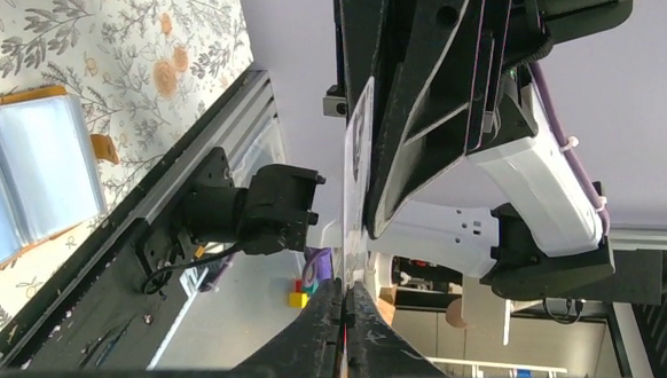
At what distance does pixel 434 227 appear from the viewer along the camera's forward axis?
1.642 feet

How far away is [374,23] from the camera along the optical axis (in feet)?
0.585

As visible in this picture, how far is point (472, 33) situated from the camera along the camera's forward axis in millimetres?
192

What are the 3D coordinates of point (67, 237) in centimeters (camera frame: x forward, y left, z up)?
(39.2, 21.1, -3.9)

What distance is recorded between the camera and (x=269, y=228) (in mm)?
492

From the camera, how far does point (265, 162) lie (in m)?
0.784

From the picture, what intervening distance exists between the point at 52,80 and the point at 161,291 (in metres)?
0.225

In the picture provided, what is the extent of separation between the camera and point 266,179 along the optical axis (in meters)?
0.515

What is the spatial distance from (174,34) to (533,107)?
0.386 meters

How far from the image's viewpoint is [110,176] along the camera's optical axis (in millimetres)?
443

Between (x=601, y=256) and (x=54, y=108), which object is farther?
(x=601, y=256)

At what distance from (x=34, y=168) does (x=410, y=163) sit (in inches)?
11.10

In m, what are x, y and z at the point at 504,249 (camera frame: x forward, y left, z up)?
(0.489, -0.173, -0.061)

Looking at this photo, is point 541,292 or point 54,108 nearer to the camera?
point 54,108

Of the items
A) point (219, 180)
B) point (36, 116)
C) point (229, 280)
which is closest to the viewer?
point (36, 116)

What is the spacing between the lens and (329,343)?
0.091m

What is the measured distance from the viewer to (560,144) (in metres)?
0.385

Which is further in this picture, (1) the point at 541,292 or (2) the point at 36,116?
(1) the point at 541,292

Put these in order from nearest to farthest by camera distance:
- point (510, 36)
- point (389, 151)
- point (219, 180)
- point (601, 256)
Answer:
point (389, 151) < point (510, 36) < point (601, 256) < point (219, 180)

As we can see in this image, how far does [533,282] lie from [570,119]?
0.378 m

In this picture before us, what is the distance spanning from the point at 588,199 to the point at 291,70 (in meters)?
0.497

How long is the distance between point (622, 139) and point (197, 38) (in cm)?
63.1

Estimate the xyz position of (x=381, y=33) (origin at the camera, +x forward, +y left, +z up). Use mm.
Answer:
(178, -17, 54)
